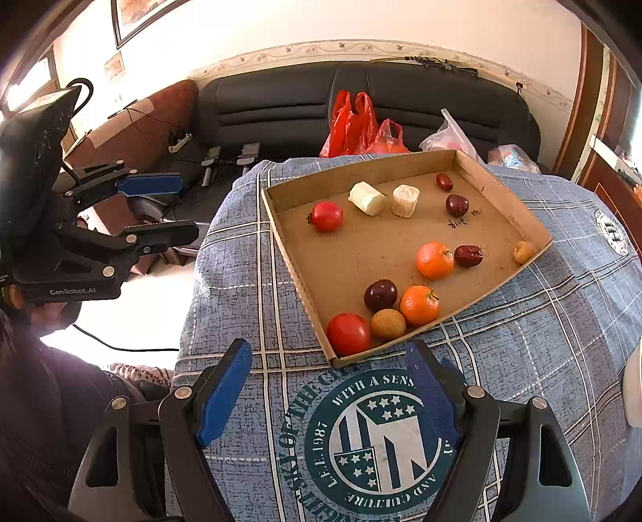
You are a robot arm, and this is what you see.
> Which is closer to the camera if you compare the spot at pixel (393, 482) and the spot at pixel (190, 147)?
spot at pixel (393, 482)
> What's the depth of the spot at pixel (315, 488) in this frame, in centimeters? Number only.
12.7
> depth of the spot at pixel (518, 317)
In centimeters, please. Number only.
19.1
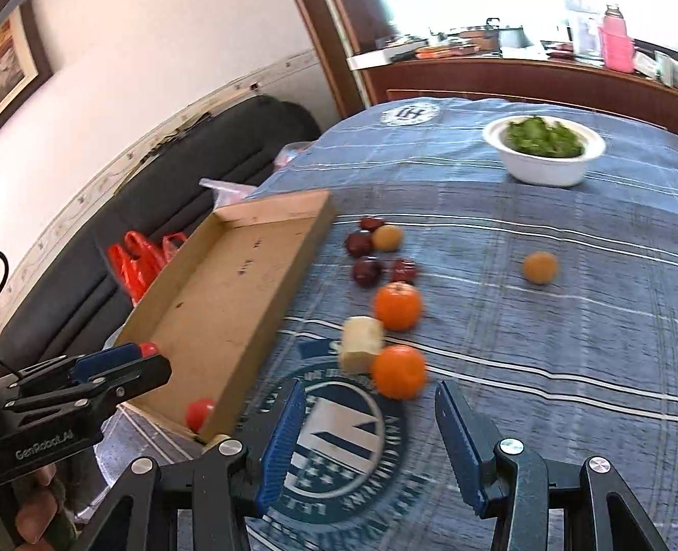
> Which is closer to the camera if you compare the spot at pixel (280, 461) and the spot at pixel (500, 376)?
spot at pixel (280, 461)
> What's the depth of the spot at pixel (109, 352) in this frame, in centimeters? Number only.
17.0
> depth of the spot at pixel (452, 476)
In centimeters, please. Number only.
14.2
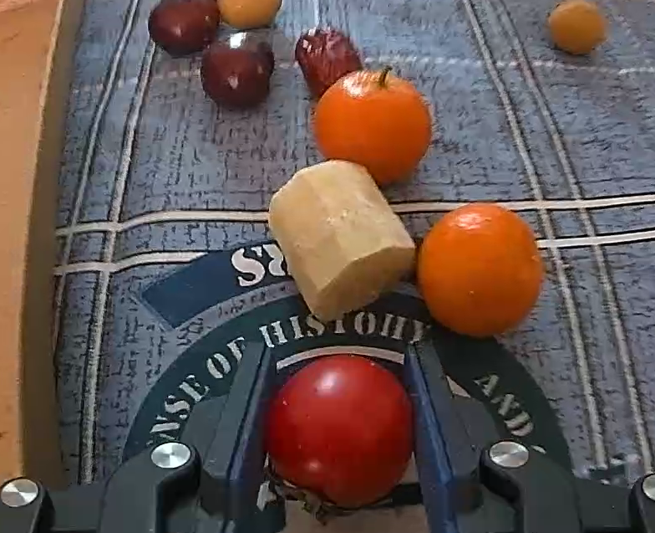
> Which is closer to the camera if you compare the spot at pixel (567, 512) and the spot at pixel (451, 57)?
spot at pixel (567, 512)
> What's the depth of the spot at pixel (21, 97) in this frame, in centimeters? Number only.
18.0
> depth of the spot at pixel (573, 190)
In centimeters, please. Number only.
16.0
